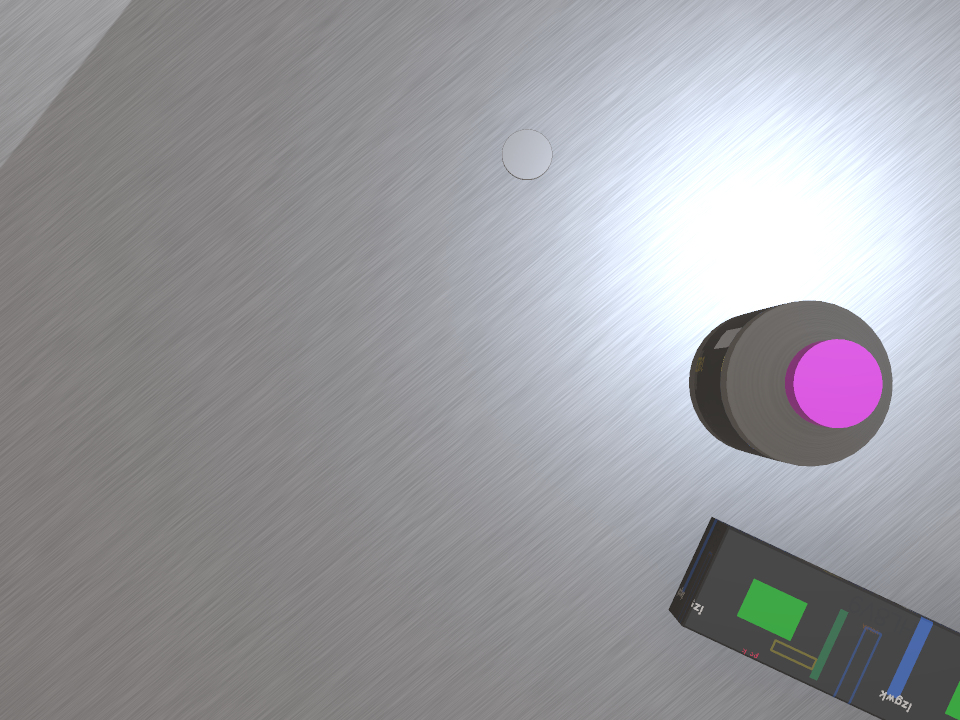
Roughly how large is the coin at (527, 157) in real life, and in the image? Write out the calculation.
Physical span ~ 2.2 cm
Endpoints: (527, 129), (527, 179)
Span in pixels = 179 - 129 = 50 px
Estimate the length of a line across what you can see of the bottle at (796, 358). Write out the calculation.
Physical span ~ 5.9 cm
Endpoints: (772, 458), (811, 301)
Span in pixels = sqrt((811 - 772)**2 + (458 - 301)**2) = 162 px
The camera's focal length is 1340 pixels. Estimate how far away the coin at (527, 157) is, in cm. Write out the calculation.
Distance from the camera = focal length * physical span / span in pixels = 1340 * 2.2 / 50 = 59.0 cm
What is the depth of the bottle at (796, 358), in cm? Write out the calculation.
Distance from the camera = focal length * physical span / span in pixels = 1340 * 5.9 / 162 = 48.8 cm
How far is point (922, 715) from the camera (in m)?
0.536
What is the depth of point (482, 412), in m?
0.578
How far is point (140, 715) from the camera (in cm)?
57.6
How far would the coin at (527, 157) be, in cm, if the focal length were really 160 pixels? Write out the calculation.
Distance from the camera = focal length * physical span / span in pixels = 160 * 2.2 / 50 = 7.0 cm
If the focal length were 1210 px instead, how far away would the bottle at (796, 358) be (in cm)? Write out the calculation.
Distance from the camera = focal length * physical span / span in pixels = 1210 * 5.9 / 162 = 44.1 cm
